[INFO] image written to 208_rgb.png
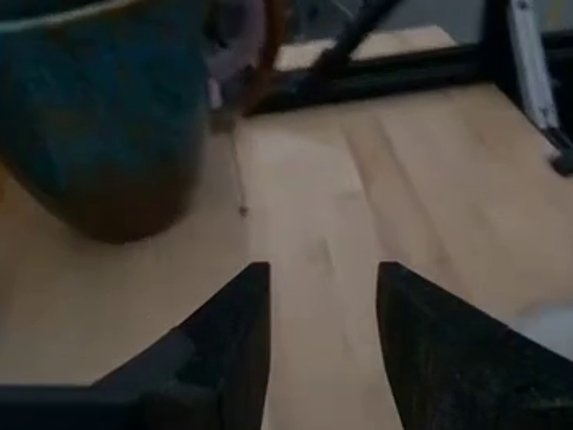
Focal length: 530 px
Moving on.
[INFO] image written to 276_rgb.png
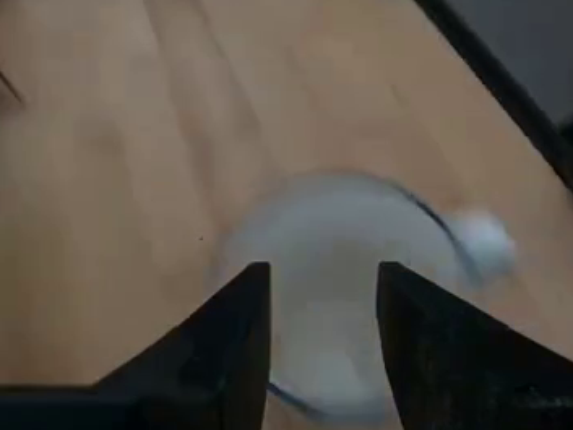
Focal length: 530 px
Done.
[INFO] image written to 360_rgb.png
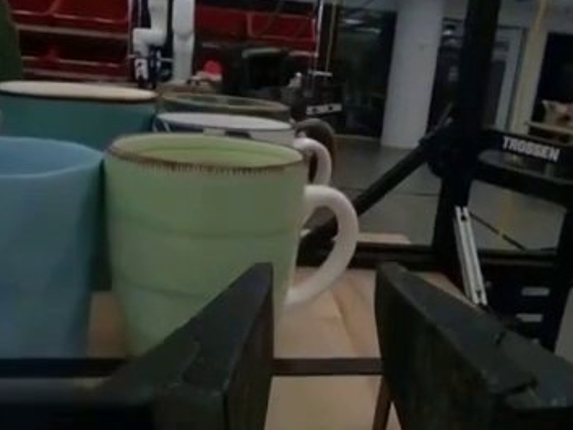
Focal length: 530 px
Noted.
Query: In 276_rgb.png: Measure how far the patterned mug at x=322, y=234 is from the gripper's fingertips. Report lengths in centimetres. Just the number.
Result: 8.7
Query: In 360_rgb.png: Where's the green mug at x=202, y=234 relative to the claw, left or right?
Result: left
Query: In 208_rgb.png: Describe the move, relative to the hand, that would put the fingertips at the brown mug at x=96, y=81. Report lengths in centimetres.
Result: 7.8 to the left, 3.1 up, 9.5 forward
